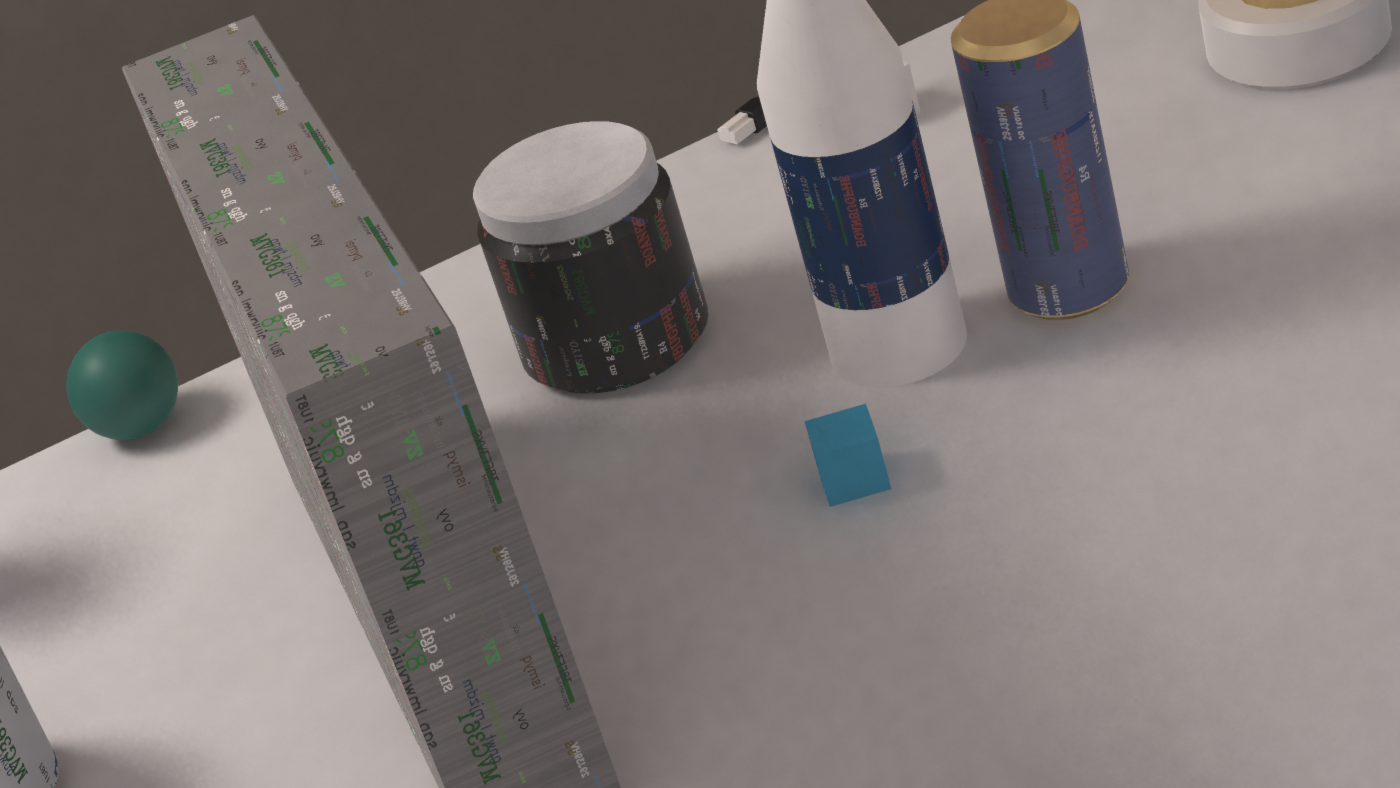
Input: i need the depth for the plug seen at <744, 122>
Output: approx. 136.7 cm
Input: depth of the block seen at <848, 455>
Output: approx. 109.1 cm
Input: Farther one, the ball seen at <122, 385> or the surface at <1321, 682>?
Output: the ball seen at <122, 385>
